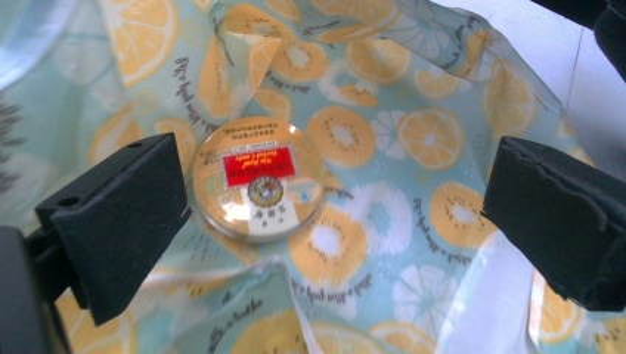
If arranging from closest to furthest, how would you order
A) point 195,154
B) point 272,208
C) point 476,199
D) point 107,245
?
1. point 107,245
2. point 272,208
3. point 195,154
4. point 476,199

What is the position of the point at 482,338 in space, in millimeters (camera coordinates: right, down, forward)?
(95, 90, 176)

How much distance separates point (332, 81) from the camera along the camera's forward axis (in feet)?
0.782

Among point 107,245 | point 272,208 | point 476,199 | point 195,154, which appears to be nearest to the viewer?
point 107,245

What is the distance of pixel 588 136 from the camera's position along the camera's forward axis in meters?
0.267

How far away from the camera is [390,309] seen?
173mm

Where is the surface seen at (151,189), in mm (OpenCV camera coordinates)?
(-36, 3, 71)

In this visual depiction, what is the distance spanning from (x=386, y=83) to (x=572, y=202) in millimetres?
199

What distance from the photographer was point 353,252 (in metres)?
0.183

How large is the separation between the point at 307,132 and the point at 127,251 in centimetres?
16.2

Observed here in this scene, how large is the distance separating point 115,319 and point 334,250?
11.2 centimetres

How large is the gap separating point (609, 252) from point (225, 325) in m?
0.143

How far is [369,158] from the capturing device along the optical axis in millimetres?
214

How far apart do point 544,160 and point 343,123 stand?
15.8 cm

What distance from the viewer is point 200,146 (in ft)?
0.604

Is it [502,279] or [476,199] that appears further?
[476,199]

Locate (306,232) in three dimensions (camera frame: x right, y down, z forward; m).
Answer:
(-0.003, 0.032, 0.184)

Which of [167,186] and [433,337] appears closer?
[167,186]

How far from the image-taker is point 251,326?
0.149 m

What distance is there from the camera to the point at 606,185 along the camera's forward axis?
0.064 meters

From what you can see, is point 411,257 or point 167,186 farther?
point 411,257

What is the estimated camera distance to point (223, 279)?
0.536 feet

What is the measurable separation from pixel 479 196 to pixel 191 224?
185 millimetres
